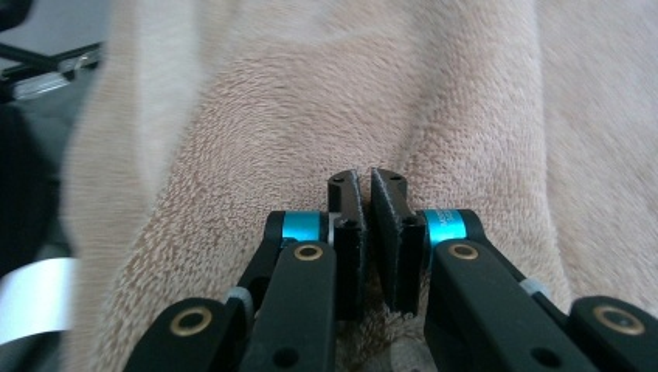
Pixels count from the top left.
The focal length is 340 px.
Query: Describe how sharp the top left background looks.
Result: Blurry and out of focus
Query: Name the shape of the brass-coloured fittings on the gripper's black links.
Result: Round, like rings
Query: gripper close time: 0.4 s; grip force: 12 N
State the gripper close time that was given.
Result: The gripper close time is 0.4 s.
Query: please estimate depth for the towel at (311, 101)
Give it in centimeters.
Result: approximately 14.6 cm
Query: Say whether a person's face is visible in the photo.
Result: No, it isn't.
